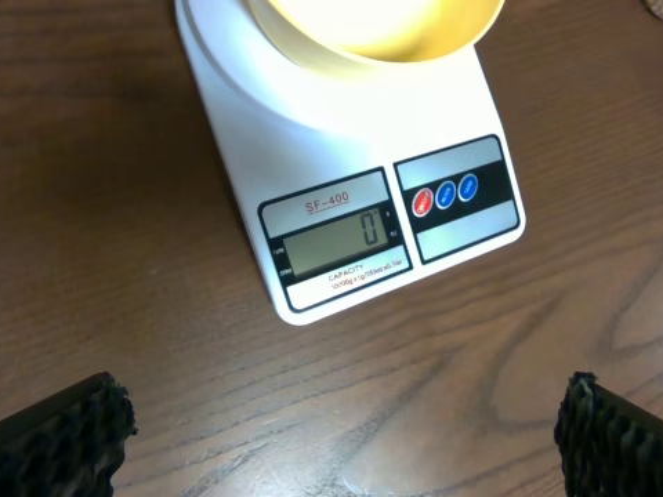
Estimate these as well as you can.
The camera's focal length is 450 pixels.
**Can you tell how far the scale is from the camera? Give it in mm.**
Maybe 225 mm.

**the display, width
Give it in mm.**
Around 19 mm across.

**Measure longest side of the display. Give it in mm.**
Estimated 51 mm.

**What depth does the camera see the display at? Give it in mm.**
223 mm or so.

